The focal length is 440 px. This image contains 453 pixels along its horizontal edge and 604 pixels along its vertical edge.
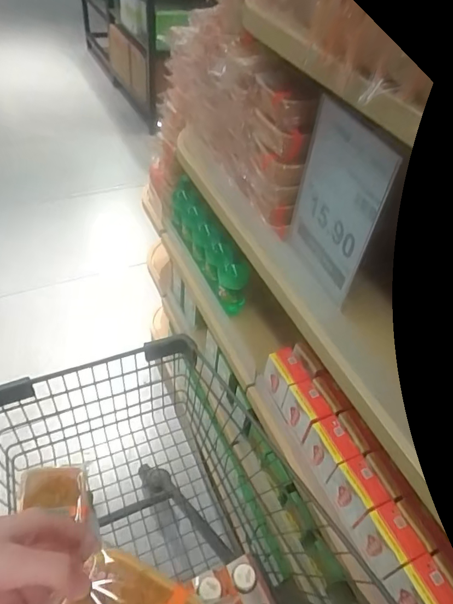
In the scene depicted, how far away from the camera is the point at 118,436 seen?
89.6 centimetres

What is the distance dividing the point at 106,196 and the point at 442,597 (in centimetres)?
221.7

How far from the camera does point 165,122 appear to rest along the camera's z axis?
107.6cm

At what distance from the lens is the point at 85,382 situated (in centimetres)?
76.7

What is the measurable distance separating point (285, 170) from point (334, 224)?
0.330 ft

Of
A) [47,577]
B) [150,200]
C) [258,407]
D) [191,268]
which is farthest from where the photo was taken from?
[150,200]

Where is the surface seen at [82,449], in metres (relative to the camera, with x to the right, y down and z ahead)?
(-0.287, 0.296, 0.871)

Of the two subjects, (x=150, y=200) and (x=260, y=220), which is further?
(x=150, y=200)

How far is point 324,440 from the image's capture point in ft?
2.049

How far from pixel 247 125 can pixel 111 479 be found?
0.696 metres

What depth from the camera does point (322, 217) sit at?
1.805 feet

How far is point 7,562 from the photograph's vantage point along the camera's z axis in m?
0.258

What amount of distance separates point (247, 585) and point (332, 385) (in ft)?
1.017

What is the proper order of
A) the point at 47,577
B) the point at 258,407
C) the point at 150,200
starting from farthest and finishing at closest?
1. the point at 150,200
2. the point at 258,407
3. the point at 47,577

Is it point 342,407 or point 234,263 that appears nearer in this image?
point 342,407

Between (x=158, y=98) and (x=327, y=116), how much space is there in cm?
74.3

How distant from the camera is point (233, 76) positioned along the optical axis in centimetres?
65.9

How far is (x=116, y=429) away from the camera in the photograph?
2.922ft

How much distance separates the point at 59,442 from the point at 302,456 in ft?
1.563

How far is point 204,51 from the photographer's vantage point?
78.3 centimetres

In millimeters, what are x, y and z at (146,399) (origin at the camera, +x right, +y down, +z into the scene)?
(-166, 203, 908)

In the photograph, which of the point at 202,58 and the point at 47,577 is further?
the point at 202,58

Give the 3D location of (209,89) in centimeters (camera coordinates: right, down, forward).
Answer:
(-2.9, -36.9, 76.0)
